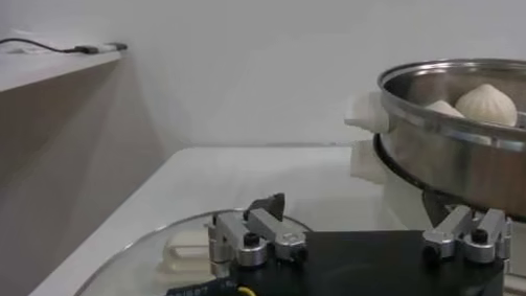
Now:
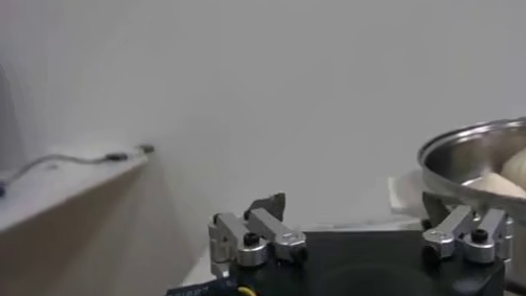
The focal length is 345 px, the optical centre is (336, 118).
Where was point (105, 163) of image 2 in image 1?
[74, 54]
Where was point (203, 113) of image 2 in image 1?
[179, 15]
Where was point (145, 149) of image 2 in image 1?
[118, 46]
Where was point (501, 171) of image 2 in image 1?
[456, 102]
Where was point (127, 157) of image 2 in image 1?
[98, 51]
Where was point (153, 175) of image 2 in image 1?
[125, 70]
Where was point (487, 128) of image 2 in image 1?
[448, 64]
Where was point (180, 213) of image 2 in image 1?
[151, 113]
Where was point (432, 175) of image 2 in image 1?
[385, 93]
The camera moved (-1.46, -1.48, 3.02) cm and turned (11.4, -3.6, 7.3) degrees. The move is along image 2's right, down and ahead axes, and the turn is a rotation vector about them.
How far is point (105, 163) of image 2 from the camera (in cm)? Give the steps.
In image 1: (74, 54)
Lens distortion: small
Corrected for the turn = (74, 54) rotated by (-11.4, 3.6, -7.3) degrees = (107, 155)
Parallax in y = 155 − 163 = -8 px, too small to triangulate
Estimated depth ≈ 60.8 cm
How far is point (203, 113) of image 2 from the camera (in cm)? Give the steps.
In image 1: (179, 15)
Lens distortion: small
Corrected for the turn = (179, 15) rotated by (-11.4, 3.6, -7.3) degrees = (202, 106)
Parallax in y = 106 − 113 = -7 px, too small to triangulate
Estimated depth ≈ 67.4 cm
